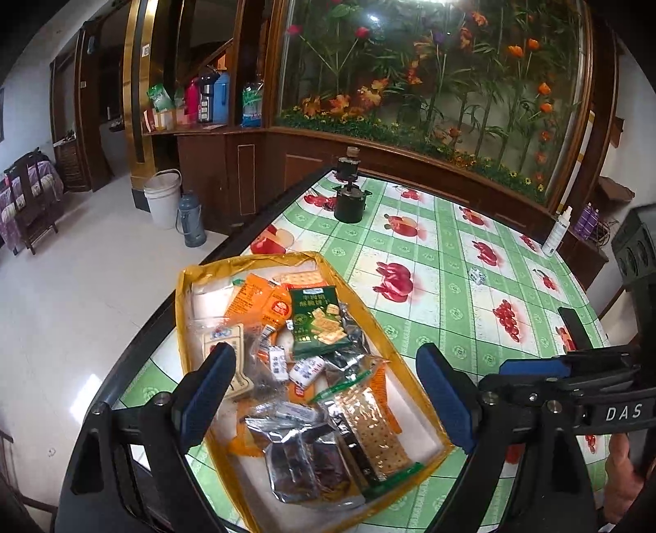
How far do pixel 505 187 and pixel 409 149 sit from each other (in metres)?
0.608

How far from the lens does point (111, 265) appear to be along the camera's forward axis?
1294mm

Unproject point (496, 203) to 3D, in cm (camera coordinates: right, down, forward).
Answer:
(97.0, -41.1, 115.6)

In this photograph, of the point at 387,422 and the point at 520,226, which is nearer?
the point at 387,422

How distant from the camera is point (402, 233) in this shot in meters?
0.488

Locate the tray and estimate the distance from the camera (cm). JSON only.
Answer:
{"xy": [182, 287], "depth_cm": 23.6}

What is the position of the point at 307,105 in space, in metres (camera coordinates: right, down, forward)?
(-0.107, -0.969, 1.195)

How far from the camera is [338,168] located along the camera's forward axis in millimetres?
655

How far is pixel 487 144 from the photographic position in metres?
1.059

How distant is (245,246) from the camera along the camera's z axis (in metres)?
0.375

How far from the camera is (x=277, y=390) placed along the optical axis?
20.4cm

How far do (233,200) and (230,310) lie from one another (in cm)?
143.8

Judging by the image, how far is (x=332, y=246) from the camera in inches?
16.62

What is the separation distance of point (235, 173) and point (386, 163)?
2.919ft

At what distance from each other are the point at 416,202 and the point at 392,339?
453 mm

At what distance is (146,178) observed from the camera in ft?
5.270

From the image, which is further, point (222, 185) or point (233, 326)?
point (222, 185)

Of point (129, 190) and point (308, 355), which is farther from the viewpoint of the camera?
point (129, 190)
